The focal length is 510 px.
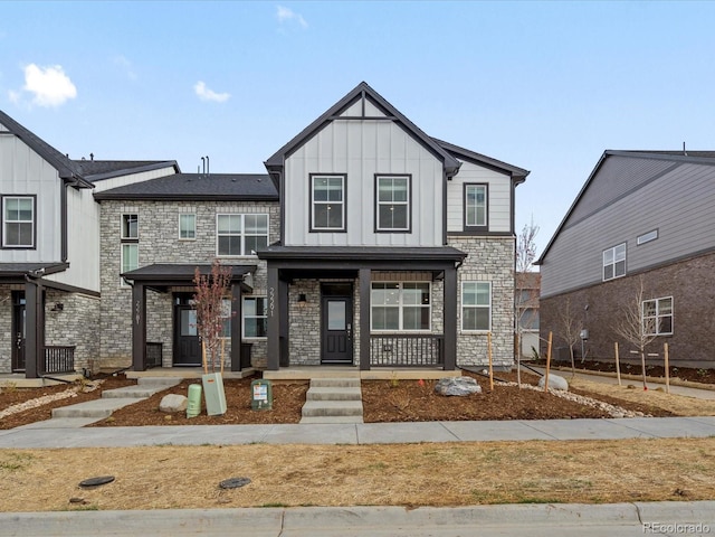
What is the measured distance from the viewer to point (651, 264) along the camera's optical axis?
65.9 ft

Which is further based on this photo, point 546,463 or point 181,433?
point 181,433

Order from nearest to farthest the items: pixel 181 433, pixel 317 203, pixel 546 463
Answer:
pixel 546 463 < pixel 181 433 < pixel 317 203

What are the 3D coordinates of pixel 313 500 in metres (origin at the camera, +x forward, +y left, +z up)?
(5.15, 0.45, -2.34)

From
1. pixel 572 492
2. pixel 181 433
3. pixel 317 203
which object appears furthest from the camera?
pixel 317 203

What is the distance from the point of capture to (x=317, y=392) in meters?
11.3

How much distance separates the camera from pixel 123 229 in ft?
55.3

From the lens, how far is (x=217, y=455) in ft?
22.9

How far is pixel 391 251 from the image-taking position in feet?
45.1

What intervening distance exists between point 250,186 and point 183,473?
13057 millimetres

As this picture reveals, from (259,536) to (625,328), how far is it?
19042 mm

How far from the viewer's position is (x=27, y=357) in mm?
13758

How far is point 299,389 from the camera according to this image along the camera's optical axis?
12.1 m

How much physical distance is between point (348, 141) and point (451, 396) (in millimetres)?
7663

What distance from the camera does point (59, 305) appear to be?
15.4 m

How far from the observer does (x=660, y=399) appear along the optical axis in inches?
453

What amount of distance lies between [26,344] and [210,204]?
21.5 feet

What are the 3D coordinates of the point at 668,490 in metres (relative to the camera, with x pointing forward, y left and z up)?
(5.38, -3.29, -2.34)

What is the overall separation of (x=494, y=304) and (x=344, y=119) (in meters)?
7.24

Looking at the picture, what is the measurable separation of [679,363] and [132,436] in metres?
18.0

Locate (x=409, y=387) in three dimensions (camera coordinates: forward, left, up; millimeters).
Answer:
(12328, -1258, -2882)

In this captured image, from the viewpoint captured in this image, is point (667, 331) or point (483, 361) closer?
point (483, 361)

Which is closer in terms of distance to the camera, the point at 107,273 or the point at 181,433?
the point at 181,433
